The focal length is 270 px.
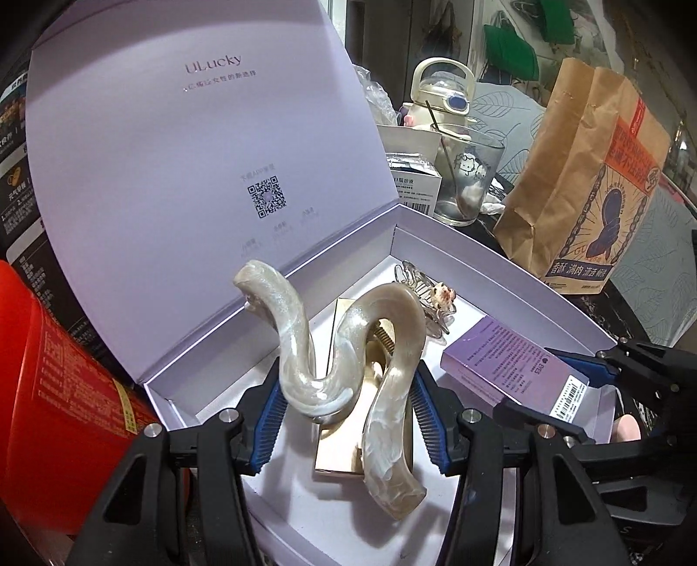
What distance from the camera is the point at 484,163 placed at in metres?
0.23

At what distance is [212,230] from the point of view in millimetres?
115

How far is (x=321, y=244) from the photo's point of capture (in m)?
0.16

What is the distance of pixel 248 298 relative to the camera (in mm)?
112

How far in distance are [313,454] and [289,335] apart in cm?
8.5

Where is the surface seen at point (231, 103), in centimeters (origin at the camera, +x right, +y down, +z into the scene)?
(-6.1, -10.0, 10.4)

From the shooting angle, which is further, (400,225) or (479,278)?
(400,225)

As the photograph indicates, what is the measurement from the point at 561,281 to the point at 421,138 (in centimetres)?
20.2

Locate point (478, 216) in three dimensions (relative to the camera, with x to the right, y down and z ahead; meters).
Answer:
(0.173, -0.105, 0.315)

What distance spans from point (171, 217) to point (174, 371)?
75mm

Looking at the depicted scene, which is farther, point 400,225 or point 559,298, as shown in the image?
point 400,225

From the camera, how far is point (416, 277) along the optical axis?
0.606 feet

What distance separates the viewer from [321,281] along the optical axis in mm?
178

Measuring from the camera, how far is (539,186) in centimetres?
18.8

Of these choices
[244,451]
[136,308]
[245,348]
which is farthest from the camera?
[245,348]

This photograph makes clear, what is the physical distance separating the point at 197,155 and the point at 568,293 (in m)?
0.35

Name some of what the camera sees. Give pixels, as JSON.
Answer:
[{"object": "red container", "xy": [57, 383]}]

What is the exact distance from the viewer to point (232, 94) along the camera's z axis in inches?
4.04
